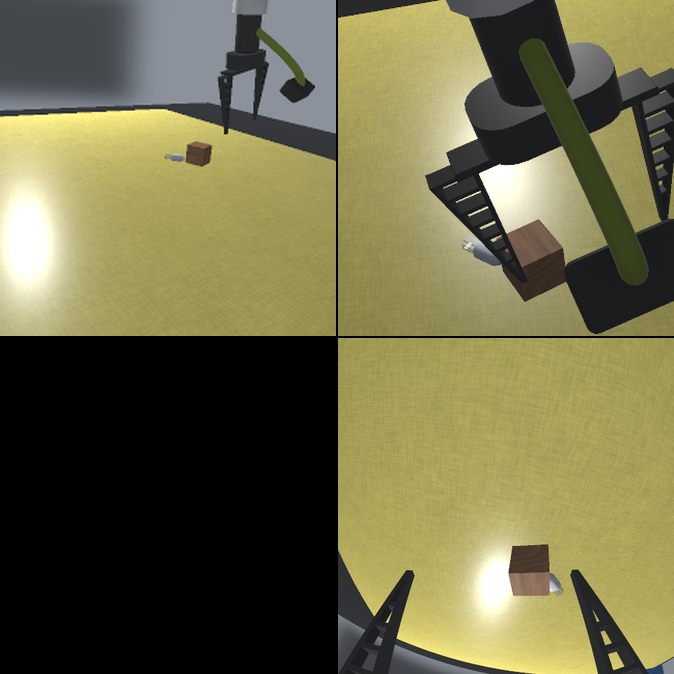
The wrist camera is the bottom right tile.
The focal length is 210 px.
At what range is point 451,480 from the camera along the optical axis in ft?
0.642

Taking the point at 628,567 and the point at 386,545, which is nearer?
the point at 628,567

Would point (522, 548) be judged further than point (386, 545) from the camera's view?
No

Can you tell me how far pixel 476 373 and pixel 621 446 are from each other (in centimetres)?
13.7

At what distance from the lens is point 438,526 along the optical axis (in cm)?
22.8

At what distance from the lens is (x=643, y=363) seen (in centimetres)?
11.5

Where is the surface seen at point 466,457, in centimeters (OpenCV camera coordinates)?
(-3.5, -4.4, 18.1)

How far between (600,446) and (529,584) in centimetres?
14.9

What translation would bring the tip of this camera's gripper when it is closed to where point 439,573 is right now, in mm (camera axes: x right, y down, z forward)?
(-87, 56, 157)

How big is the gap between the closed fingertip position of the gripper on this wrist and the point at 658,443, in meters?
0.182

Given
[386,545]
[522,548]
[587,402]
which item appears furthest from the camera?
[386,545]

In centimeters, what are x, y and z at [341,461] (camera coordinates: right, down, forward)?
(-20.8, -5.6, 19.8)

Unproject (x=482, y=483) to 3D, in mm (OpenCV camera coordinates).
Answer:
(-23, -22, 193)

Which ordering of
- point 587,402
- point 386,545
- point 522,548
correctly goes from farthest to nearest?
point 386,545, point 522,548, point 587,402

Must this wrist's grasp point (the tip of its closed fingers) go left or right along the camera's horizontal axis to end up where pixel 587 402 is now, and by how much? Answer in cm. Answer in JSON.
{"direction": "right", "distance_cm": 7.5}

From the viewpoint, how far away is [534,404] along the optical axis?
0.150 metres

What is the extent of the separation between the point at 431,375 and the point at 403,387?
1.23 inches

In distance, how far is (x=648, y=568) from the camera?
8.97 inches

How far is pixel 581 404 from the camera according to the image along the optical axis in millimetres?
145

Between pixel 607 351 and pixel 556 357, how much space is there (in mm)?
44

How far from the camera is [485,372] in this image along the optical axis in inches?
5.51

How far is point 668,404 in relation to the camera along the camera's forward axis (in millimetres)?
128

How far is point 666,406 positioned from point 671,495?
0.307 ft

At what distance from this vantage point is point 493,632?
365mm

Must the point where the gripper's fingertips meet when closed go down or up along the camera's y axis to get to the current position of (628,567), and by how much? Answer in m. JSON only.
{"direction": "down", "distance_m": 0.037}

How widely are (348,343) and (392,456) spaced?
0.474 ft
